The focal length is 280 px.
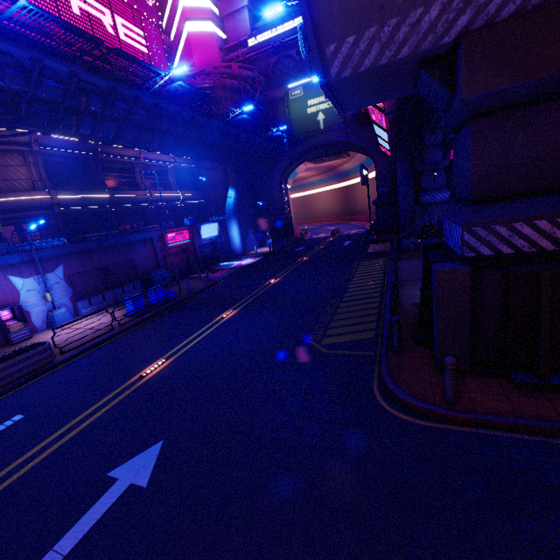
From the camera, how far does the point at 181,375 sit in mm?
9422

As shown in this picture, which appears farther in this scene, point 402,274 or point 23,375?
point 402,274

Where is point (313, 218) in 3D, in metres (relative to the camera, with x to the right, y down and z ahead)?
(8.96, -16.40, 74.44)

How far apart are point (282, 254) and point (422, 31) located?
2642 cm

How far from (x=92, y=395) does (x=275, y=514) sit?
24.6 ft

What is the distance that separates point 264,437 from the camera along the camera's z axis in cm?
624

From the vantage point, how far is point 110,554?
4.45 metres

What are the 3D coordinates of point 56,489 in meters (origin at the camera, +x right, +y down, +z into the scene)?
(-4.63, 4.34, 5.80)

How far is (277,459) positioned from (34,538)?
4394 mm

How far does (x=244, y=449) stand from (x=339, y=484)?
2.12m

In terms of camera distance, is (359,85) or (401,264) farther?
(401,264)

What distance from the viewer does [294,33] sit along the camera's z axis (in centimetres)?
3222

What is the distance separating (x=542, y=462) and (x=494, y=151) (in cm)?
618

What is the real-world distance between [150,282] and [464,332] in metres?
21.6

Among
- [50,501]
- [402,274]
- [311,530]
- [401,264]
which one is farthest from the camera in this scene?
[401,264]

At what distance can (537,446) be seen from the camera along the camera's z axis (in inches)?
198

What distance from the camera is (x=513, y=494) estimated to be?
4.34m

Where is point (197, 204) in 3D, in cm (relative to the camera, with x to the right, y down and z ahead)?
(-1167, -1069, 3953)

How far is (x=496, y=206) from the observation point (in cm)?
643

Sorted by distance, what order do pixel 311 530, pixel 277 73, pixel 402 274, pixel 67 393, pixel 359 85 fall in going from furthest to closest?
1. pixel 277 73
2. pixel 402 274
3. pixel 67 393
4. pixel 359 85
5. pixel 311 530

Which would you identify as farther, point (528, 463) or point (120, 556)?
point (528, 463)

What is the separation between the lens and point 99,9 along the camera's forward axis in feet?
84.5

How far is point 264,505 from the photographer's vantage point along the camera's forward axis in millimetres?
4801
